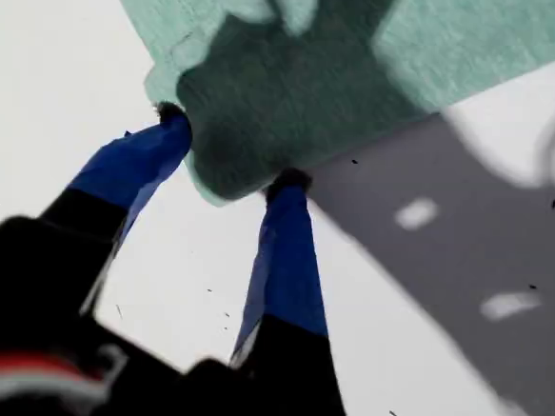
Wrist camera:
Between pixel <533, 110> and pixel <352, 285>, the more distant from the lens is pixel <352, 285>.
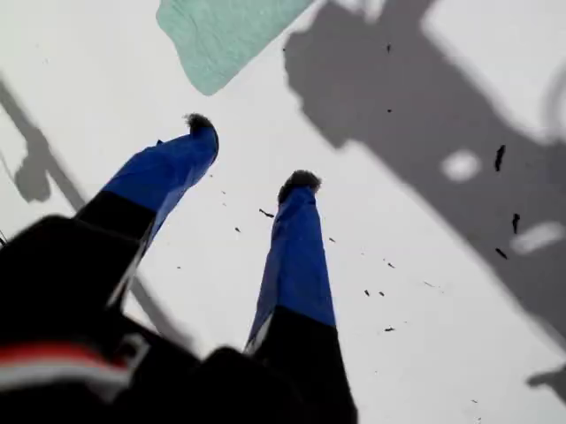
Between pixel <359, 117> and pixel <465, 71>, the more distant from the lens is pixel <359, 117>.
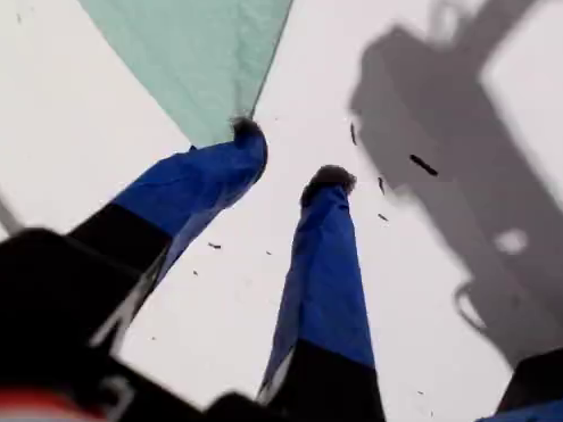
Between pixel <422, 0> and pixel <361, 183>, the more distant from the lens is pixel <361, 183>.
